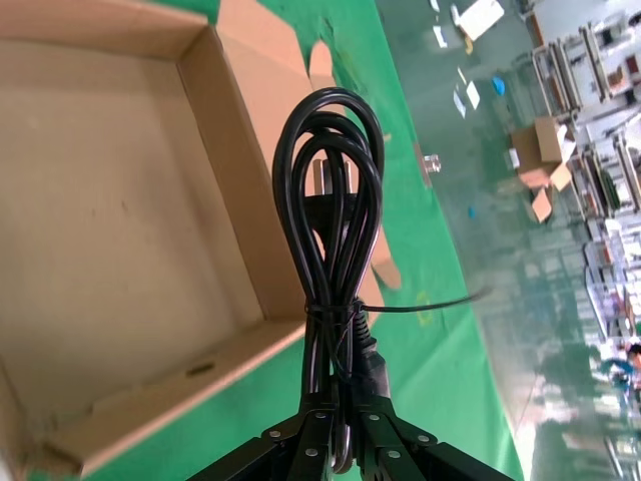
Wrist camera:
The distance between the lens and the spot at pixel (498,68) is 171.0 in.
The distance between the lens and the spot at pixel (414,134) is 25.0 in.
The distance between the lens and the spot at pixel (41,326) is 8.5 in.
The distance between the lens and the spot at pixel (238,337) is 12.1 in.
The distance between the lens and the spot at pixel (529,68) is 216.3 in.
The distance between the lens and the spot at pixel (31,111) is 9.3 in.
